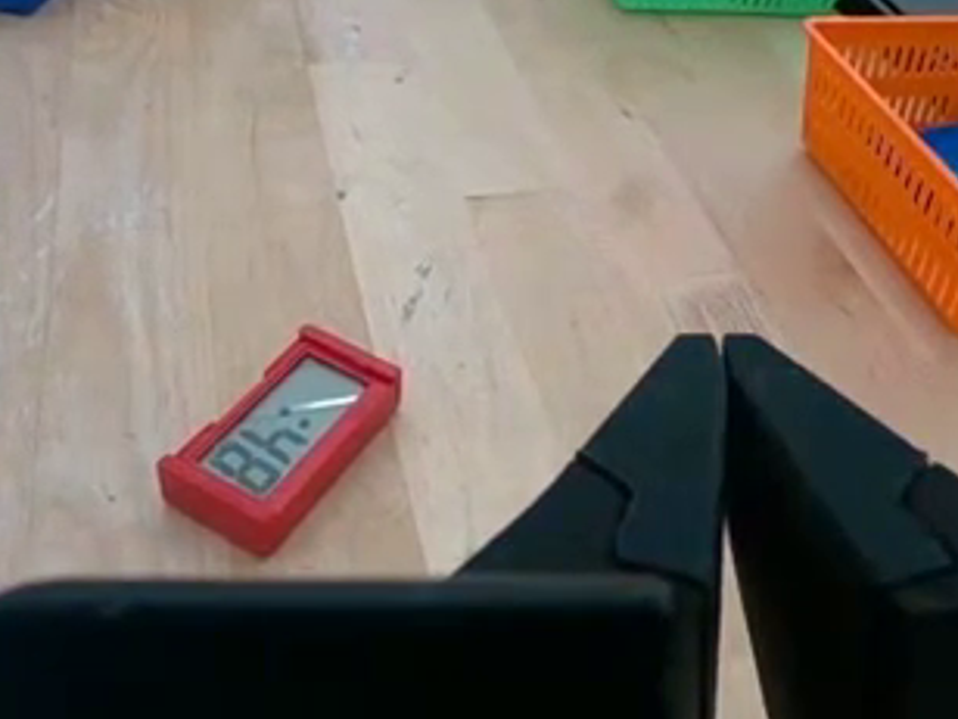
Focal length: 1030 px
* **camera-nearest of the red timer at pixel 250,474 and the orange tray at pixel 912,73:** The red timer
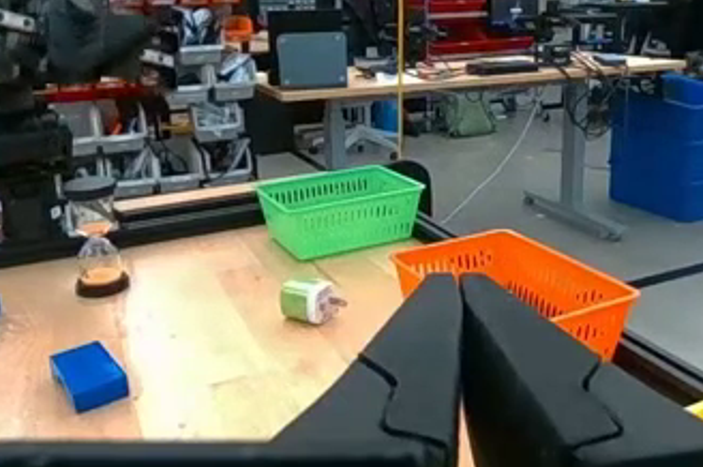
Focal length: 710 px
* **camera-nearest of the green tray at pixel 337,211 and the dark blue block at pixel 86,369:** The dark blue block
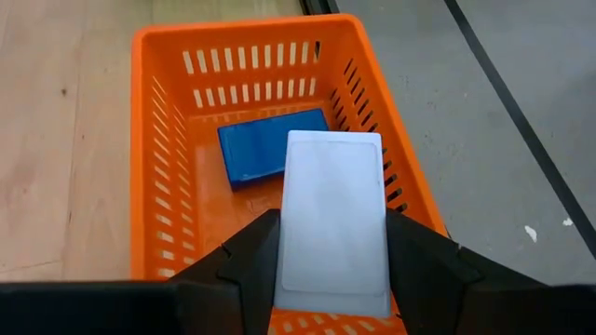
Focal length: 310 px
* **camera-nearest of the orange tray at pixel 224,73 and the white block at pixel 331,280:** The white block
